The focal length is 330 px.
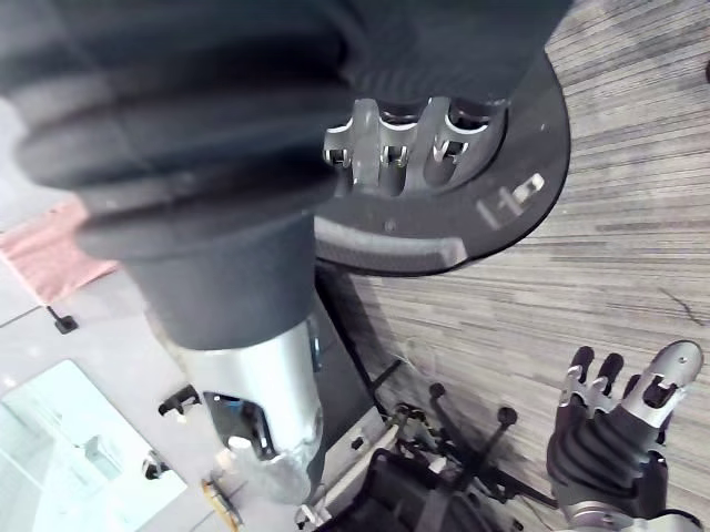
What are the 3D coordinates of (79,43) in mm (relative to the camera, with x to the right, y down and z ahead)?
(-52, -46, 64)

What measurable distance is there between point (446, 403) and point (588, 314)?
0.895 m

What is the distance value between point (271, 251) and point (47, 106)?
58 mm

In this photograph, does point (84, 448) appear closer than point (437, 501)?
No

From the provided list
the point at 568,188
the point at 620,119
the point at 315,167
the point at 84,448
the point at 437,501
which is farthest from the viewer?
the point at 84,448

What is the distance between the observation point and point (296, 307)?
0.121 metres

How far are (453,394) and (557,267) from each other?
2.744ft

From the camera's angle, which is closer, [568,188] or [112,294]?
[568,188]

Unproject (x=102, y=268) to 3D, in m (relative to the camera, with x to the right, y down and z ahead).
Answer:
(-0.851, -0.030, 1.154)

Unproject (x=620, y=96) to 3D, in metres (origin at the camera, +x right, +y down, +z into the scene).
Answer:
(0.433, -0.286, 0.523)

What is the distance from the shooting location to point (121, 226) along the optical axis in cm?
8.6

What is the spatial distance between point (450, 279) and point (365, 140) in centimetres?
96.7

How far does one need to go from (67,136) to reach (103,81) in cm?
1.6

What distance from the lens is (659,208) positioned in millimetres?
567

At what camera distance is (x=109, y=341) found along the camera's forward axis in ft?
3.995

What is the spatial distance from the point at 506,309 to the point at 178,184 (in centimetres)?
101.4

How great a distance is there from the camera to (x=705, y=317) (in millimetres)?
602

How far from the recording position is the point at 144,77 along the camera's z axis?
0.173 ft

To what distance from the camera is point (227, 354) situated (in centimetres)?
12.0

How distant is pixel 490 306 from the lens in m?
0.991

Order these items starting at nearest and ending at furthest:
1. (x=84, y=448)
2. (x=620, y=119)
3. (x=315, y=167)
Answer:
(x=315, y=167), (x=620, y=119), (x=84, y=448)

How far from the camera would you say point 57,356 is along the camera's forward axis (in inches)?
45.14

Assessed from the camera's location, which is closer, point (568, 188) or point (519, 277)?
point (568, 188)
